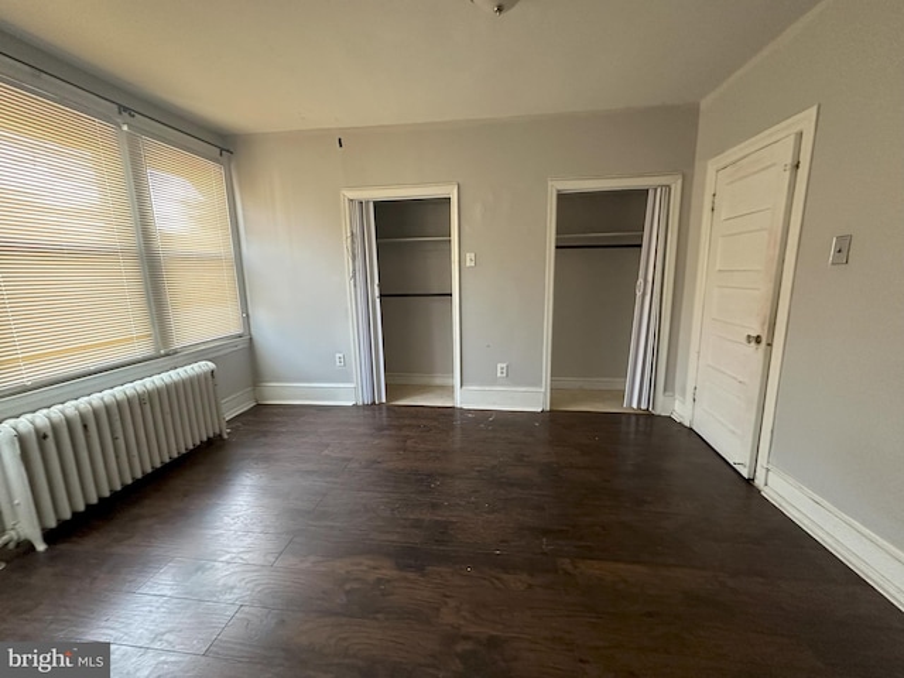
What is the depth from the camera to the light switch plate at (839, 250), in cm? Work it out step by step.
Edge pixels: (842, 234), (837, 265)
True span across the view ~ 14.7 cm
Span in the image = sqrt((842 - 837)**2 + (265 - 234)**2) = 31 px
Focal length ~ 380 px
Depth = focal length * true span / span in the image = 380 * 14.7 / 31 = 180.2 cm
